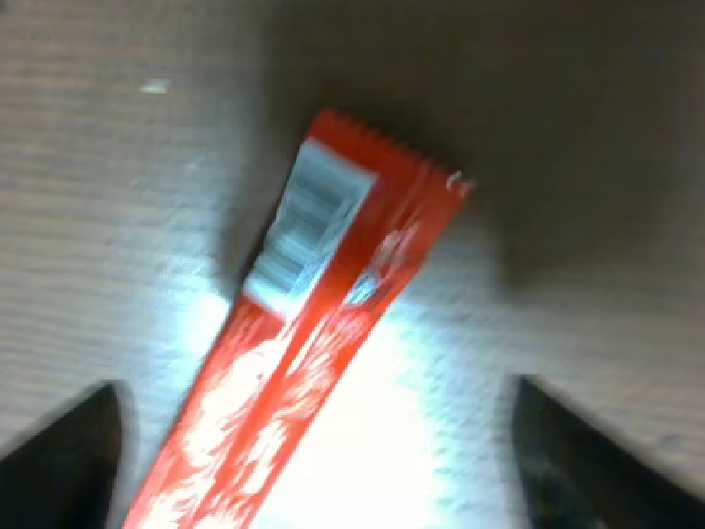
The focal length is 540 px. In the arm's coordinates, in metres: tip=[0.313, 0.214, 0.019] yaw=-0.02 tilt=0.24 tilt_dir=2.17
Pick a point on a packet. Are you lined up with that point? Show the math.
Packet: at (369, 204)
Going straight down, the gripper lands at: (316, 385)
Gap right in the image ~ 0.009 m
Gap up in the image ~ 0.038 m
Image right, in the arm's axes = (cos(yaw), sin(yaw)) = (cos(-0.02), sin(-0.02)) = (1.000, -0.020)
Image up, in the arm's axes = (-sin(yaw), cos(yaw)) = (0.020, 1.000)
Move = gap right * image right + gap up * image up = 0.009 * (1.000, -0.020) + 0.038 * (0.020, 1.000) = (0.010, 0.038) m
Goal = tip + move = (0.313, 0.214) + (0.010, 0.038) = (0.323, 0.252) m
Distance to move = sqrt(0.010**2 + 0.038**2) = 0.039 m
Lined up (within 0.02 m)? 0.039 >= 0.02, so no
